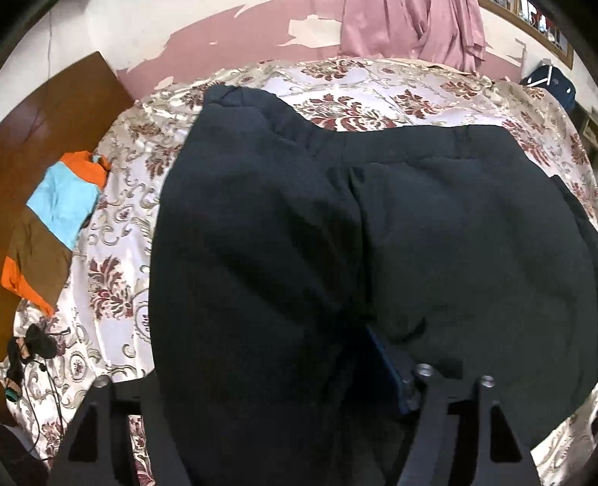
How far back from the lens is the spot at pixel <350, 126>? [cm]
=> Approximately 32.8 centimeters.
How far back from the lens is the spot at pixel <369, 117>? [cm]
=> Approximately 35.7 centimeters.
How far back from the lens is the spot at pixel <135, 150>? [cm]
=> Approximately 55.3 centimeters.
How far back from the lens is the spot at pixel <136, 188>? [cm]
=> Approximately 45.2 centimeters.
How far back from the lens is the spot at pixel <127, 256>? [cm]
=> Approximately 33.7 centimeters.
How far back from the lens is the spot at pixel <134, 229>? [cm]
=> Approximately 37.4 centimeters.
